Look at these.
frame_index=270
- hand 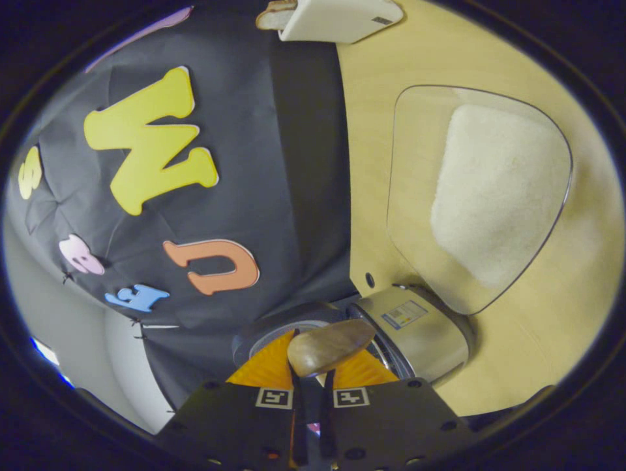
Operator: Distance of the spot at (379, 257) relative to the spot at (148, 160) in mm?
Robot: Around 668 mm.
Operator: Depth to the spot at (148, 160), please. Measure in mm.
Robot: Around 354 mm.
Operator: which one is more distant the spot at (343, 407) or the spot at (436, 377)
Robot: The spot at (436, 377), by depth.
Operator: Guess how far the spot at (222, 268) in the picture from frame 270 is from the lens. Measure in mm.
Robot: 667 mm or so.
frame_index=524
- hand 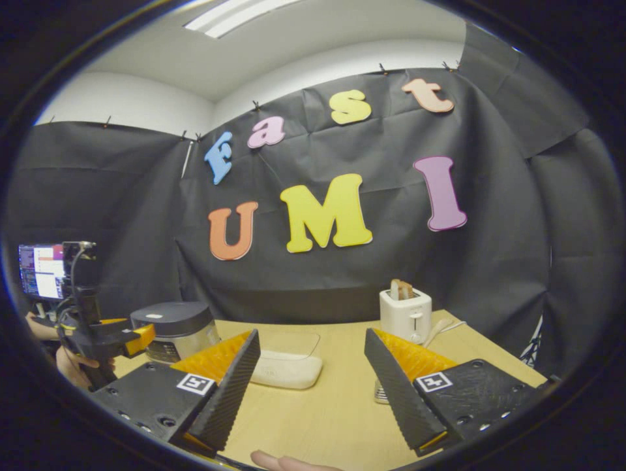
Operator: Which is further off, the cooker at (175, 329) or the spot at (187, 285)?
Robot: The farther one is the spot at (187, 285).
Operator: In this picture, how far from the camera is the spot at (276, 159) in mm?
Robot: Somewhere near 950 mm.
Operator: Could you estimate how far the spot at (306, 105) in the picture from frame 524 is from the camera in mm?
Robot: 937 mm, roughly.
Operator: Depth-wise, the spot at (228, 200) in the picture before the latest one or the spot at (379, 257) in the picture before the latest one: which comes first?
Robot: The spot at (228, 200) in the picture before the latest one is nearer.
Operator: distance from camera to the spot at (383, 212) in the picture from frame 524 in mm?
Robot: 738 mm.
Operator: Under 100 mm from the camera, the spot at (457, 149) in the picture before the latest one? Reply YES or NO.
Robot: NO
